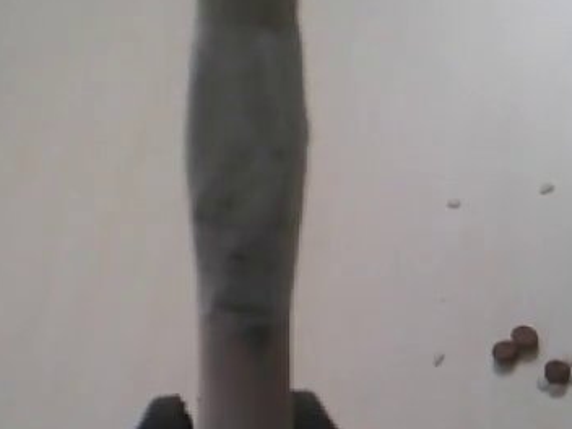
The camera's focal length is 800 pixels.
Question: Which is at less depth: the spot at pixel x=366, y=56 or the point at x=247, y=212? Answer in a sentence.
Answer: It looks like the point at x=247, y=212 is nearer.

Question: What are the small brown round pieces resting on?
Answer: They are resting on a plain, pale surface.

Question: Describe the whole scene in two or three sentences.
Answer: A blurry, grey, post-like object runs from the top to the bottom of the view, with dark shapes on either side of its lower end. Behind it is a plain, pale surface. A few small brown round pieces and some tiny whitish bits are scattered on the right side.

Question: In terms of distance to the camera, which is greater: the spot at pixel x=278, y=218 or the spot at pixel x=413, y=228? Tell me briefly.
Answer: The spot at pixel x=413, y=228, I'd say.

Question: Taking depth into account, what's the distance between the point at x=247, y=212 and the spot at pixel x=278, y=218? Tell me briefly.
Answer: Around 0.004 meters, point to point.

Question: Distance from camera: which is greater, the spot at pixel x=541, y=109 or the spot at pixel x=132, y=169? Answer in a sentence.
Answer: That would be the spot at pixel x=132, y=169.

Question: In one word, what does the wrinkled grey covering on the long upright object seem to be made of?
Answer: Tape

